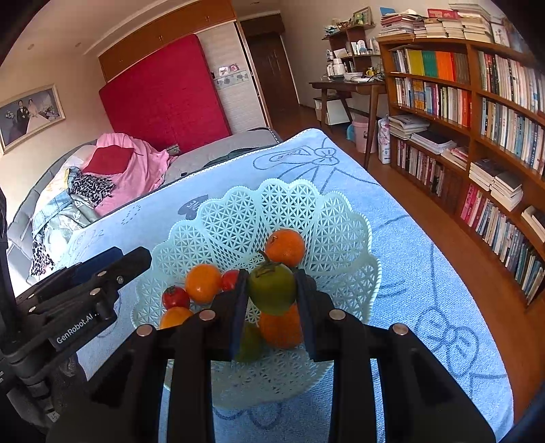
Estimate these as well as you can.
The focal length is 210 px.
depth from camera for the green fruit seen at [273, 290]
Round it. about 10 cm
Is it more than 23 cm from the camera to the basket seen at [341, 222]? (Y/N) N
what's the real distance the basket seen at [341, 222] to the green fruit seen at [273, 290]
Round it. about 10 cm
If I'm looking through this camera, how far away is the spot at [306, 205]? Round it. about 21 cm
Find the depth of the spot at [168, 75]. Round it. about 212 cm
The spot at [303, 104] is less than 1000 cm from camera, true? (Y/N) Y
